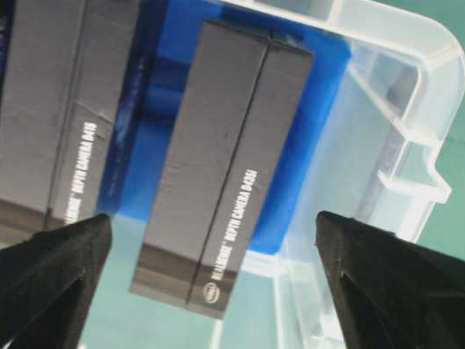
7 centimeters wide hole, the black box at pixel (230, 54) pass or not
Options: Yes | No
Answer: Yes
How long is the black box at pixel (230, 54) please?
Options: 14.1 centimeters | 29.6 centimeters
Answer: 14.1 centimeters
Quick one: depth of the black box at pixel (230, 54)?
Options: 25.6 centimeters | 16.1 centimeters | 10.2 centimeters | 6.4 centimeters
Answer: 25.6 centimeters
